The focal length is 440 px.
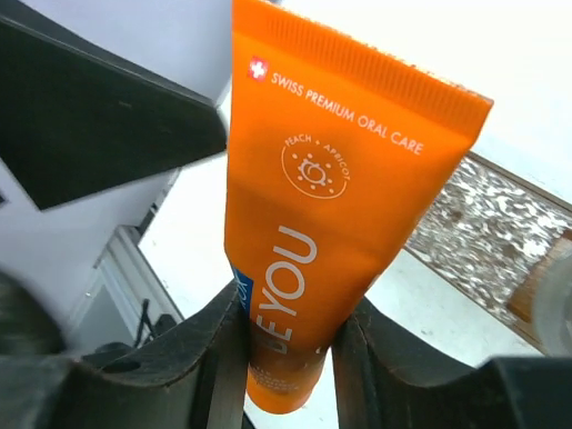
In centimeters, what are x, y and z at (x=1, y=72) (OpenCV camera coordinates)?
(-7.6, -3.8, 11.9)

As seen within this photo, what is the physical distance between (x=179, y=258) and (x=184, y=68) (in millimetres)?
267

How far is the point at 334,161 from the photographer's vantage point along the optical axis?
71 millimetres

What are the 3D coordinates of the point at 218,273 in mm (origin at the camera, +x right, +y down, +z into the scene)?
(-87, 76, 563)

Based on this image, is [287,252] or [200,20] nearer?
[287,252]

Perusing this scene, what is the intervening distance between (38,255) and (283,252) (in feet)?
2.256

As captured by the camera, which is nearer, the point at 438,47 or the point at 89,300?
the point at 438,47

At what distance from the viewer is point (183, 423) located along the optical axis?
0.050m

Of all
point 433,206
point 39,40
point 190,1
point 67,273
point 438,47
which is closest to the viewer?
point 39,40

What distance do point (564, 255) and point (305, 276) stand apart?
7.46 inches

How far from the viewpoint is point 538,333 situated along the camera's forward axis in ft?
0.704

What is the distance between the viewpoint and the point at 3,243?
0.621m

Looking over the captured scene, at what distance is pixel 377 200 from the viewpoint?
0.238 feet

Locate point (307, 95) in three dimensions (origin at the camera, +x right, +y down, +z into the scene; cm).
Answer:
(0.3, -1.8, 6.6)

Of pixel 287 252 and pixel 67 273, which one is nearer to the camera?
pixel 287 252

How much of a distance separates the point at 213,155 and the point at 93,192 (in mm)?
44

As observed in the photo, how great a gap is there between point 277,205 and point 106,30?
21.62 inches

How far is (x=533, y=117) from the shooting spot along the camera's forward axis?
14.35 inches

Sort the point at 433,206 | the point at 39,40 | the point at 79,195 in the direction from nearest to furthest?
the point at 39,40 → the point at 79,195 → the point at 433,206

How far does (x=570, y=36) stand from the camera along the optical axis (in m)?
0.359

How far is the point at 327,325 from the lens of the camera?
4.11 inches

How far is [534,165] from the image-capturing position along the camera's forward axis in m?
0.357

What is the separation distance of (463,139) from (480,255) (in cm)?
24.6
